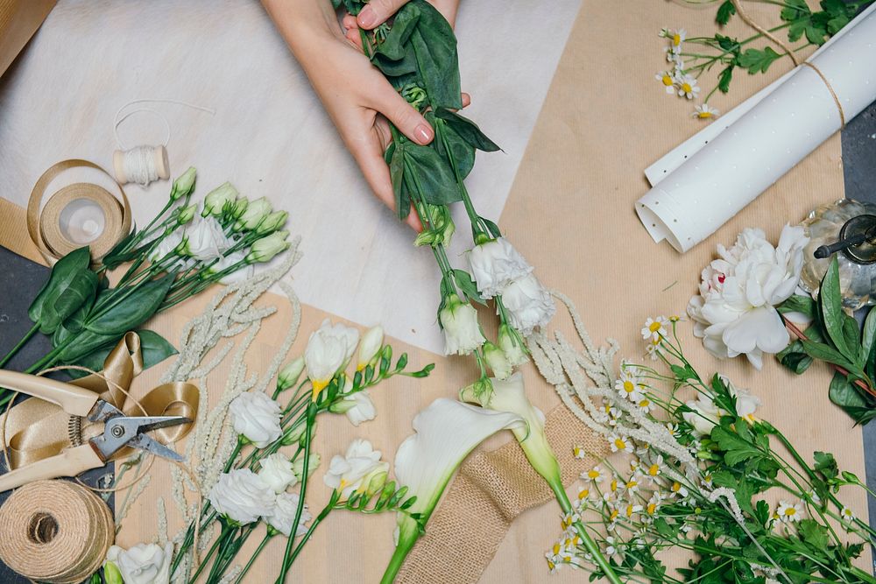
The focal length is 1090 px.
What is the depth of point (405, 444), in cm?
83.2
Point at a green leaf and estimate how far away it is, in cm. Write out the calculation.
Position in the image: (833, 307)
Edges: (830, 260), (849, 360)
Apparent size = sqrt((849 - 830)^2 + (360 - 260)^2) = 102 px
True size: about 7.5 cm
Depth = focal length * true size / apparent size = 1090 * 7.5 / 102 = 80.1 cm
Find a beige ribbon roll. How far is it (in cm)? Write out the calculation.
Position in the image: (76, 214)
Edges: (27, 214), (130, 215)
Apparent size = sqrt((130 - 27)^2 + (215 - 214)^2) = 103 px
True size: about 8.0 cm
Depth = focal length * true size / apparent size = 1090 * 8.0 / 103 = 84.7 cm
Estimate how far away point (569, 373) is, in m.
0.840
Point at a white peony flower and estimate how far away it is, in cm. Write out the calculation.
Position in the image: (747, 295)
Edges: (716, 356), (786, 225)
Apparent size = sqrt((786 - 716)^2 + (356 - 225)^2) = 149 px
True size: about 11.0 cm
Depth = focal length * true size / apparent size = 1090 * 11.0 / 149 = 80.5 cm
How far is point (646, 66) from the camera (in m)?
0.902
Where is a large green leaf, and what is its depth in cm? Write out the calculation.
Position in the image: (132, 308)
Edges: (94, 332), (175, 277)
Apparent size = sqrt((175 - 94)^2 + (332 - 277)^2) = 98 px
True size: about 7.5 cm
Depth = focal length * true size / apparent size = 1090 * 7.5 / 98 = 83.4 cm
